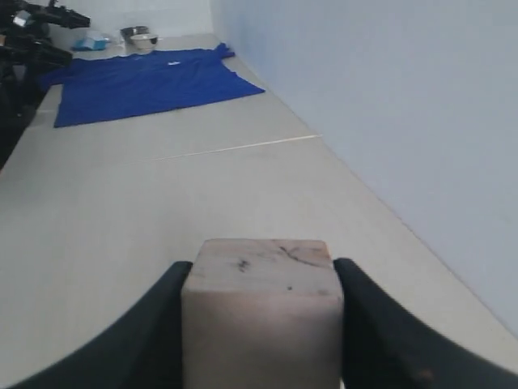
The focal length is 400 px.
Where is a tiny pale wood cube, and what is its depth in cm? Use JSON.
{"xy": [263, 300], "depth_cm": 10.3}
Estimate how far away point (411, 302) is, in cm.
51.1
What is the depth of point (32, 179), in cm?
81.3
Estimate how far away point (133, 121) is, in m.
1.069
